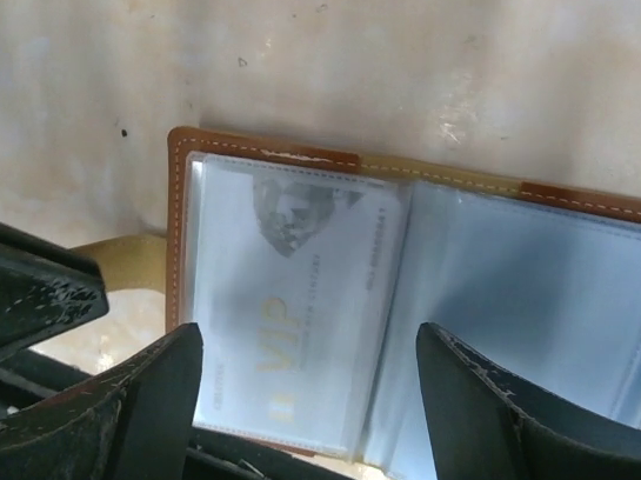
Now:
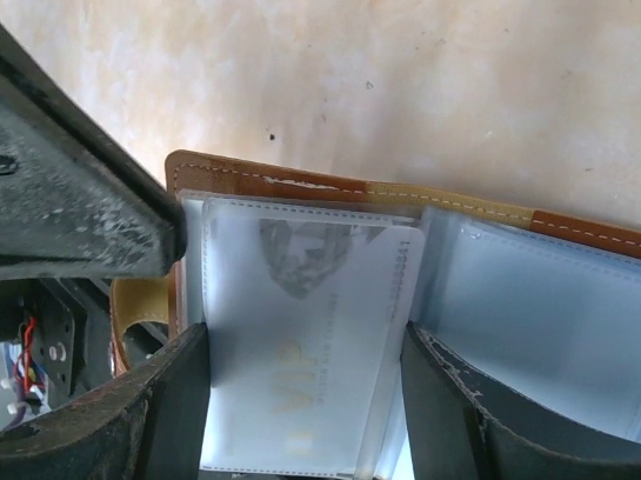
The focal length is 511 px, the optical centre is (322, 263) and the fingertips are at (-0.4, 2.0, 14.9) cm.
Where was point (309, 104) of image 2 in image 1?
[167, 88]
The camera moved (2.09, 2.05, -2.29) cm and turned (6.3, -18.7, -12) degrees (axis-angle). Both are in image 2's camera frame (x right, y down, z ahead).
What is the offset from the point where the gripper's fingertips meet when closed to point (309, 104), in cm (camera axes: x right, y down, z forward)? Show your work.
In image 1: (167, 88)
Lens distortion: small
Without the rotation = (167, 88) rotated by (-6.3, 18.7, 12) degrees = (371, 144)
Shift in x = 371 − 309 = 62 px
Pixels from centre = 371 − 322 = 49 px
Depth = (focal length × move right − pixels from centre × move ahead) ÷ shift = (511 × 2.09 − 49 × (-2.29)) ÷ 62 = (1067.99 − (-112.21)) ÷ 62 = 1180.2 ÷ 62 = 19.0 cm
Right of the camera = (x − centre x) × depth ÷ focal length = (309 − 322) × 19.0 ÷ 511 = -0.5 cm
Down from the camera = (y − centre y) × depth ÷ focal length = (104 − 263) × 19.0 ÷ 511 = -5.9 cm
Offset = (right, down, depth) − fingertips = (-0.5, -5.9, 19.0) − (-0.4, 2.0, 14.9) = (-0.1, -7.9, 4.1) cm
Would the fingertips close on that exact spot? no
